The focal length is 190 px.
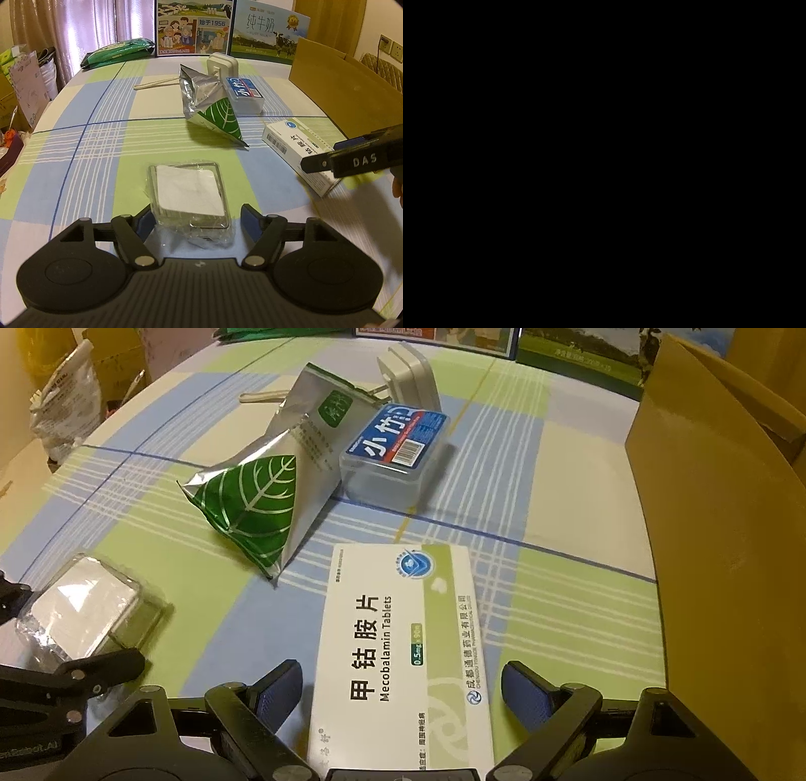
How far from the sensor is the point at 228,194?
0.192m

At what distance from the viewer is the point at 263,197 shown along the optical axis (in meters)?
0.191

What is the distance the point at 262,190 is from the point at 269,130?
0.087m

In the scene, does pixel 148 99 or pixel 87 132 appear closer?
pixel 87 132

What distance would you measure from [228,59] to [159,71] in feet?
0.568

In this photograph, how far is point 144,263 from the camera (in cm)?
5.8

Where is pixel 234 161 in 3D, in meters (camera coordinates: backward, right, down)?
(-0.225, 0.042, 0.001)

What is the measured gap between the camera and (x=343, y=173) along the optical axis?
0.377ft

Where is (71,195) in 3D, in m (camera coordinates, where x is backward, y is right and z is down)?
(-0.175, -0.145, 0.039)

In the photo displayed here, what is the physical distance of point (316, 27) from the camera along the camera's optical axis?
1.770 ft

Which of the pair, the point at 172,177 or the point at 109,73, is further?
the point at 109,73

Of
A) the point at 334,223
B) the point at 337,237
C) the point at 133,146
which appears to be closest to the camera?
the point at 337,237

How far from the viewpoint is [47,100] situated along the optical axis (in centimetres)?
93.2

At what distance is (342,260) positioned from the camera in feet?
0.157

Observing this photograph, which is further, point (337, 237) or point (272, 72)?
point (272, 72)

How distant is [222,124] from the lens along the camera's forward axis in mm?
229

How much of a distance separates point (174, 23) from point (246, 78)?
9.94 inches

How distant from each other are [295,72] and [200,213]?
1.487 feet

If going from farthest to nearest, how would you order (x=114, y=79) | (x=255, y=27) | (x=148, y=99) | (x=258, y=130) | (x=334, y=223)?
(x=255, y=27)
(x=114, y=79)
(x=148, y=99)
(x=258, y=130)
(x=334, y=223)

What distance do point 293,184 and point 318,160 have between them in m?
0.054

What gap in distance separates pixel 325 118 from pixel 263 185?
0.837 ft

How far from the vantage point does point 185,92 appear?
281 millimetres

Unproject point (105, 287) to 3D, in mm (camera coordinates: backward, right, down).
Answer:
(-43, -29, 39)
